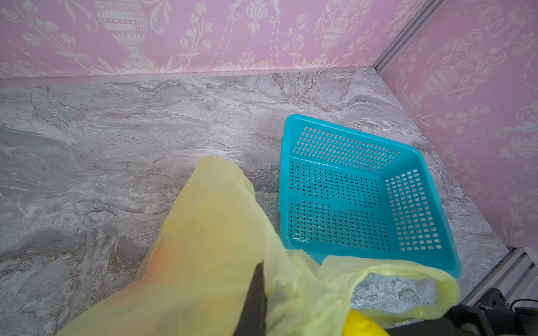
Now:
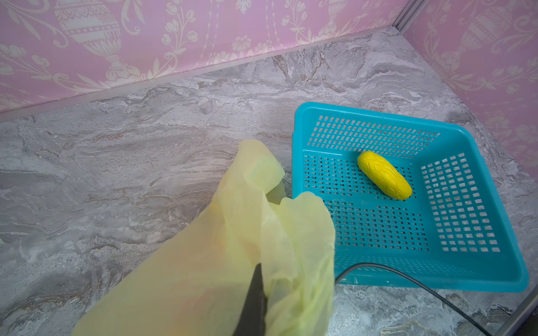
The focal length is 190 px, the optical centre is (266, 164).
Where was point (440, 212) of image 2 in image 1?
[399, 218]
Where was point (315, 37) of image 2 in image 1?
[308, 65]
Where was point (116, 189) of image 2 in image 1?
[120, 162]
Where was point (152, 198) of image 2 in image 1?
[153, 175]
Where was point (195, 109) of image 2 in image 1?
[201, 105]
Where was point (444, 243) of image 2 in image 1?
[401, 244]
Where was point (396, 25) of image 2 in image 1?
[375, 67]
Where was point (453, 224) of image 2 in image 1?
[408, 228]
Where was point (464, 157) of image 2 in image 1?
[417, 172]
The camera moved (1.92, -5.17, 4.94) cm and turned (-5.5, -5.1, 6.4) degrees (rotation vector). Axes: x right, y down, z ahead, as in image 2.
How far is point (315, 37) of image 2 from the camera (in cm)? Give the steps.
Match in image 1: (308, 65)
Lens distortion: small, but non-square pixels can throw off triangulation
Depth by eye ≈ 56.6 cm
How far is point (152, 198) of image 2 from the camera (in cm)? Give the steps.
Match in image 1: (153, 175)
Lens distortion: small
With the camera's turn undone = (153, 175) rotated by (5.5, 5.1, -6.4) degrees = (176, 168)
Shift in y = 168 − 198 = -30 px
Pixels from centre = 168 − 164 = 4 px
Depth = (focal length × move down − pixels from centre × move ahead) ÷ shift = (190 × (-5.17) − 4 × 4.94) ÷ (-30) = (-982.3 − 19.76) ÷ (-30) = -1002.06 ÷ (-30) = 33.4 cm
